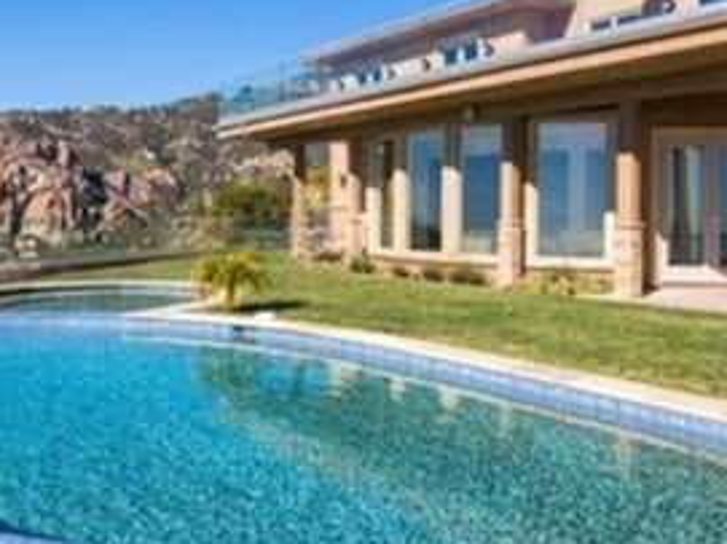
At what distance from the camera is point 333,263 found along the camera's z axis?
24.7 metres

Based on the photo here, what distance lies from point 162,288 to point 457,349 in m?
11.2

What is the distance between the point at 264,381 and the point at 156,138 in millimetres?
49577

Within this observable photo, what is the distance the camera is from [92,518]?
5.91 meters

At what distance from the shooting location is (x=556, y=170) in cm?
1780

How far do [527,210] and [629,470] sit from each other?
38.4 ft

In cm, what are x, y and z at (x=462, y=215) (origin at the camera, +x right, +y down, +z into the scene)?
(240, -141, 1979)

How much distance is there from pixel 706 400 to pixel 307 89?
16425mm

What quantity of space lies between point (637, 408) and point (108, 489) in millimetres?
4854

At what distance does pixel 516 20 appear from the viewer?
20843 millimetres

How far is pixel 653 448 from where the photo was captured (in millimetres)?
7352

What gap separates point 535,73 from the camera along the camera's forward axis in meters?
15.3

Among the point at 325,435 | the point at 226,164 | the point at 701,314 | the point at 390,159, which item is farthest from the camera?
the point at 226,164

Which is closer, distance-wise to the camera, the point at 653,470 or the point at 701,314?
the point at 653,470

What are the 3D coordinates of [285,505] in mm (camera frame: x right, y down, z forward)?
(-589, 1737, 6197)

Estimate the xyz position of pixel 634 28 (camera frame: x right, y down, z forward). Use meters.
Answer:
(4.45, -4.03, 13.24)

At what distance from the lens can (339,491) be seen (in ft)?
21.4

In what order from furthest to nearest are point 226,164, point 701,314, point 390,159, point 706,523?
point 226,164 → point 390,159 → point 701,314 → point 706,523

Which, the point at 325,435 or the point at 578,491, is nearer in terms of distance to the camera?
the point at 578,491

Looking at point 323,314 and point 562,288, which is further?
point 562,288

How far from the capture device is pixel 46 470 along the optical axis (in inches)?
276

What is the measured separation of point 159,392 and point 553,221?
421 inches

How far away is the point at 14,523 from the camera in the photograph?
5.78m
